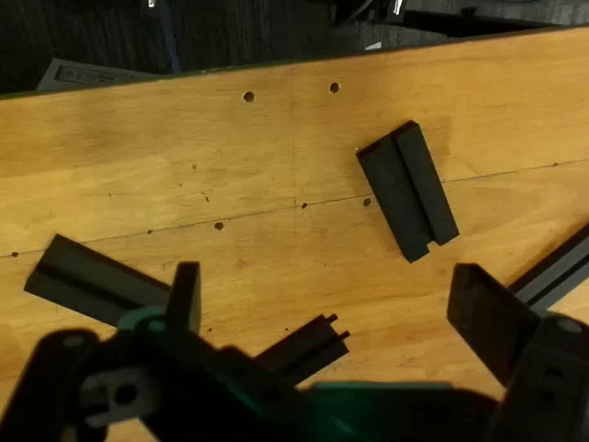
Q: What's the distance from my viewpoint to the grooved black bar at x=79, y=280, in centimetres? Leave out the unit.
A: 46.6
